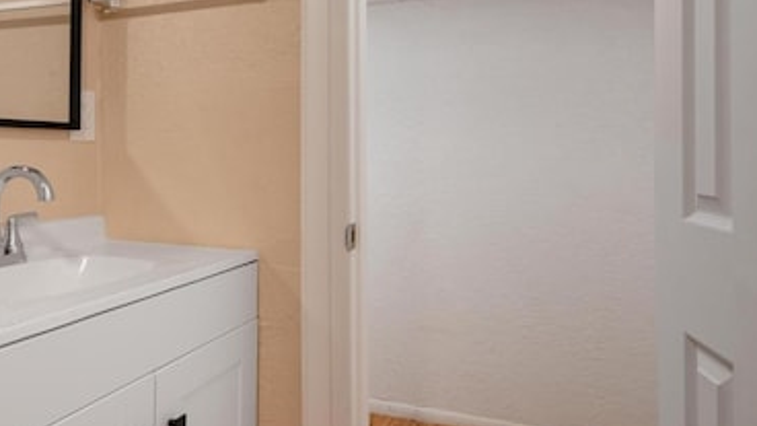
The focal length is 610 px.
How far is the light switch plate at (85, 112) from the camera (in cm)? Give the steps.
Edge pixels: (84, 90), (83, 141)
True size ≈ 14.5 cm
Size in pixels = √((84 − 83)² + (141 − 90)²) = 51 px
Distance = focal length × true size ÷ size in pixels = 610 × 14.5 ÷ 51 = 173.4 cm
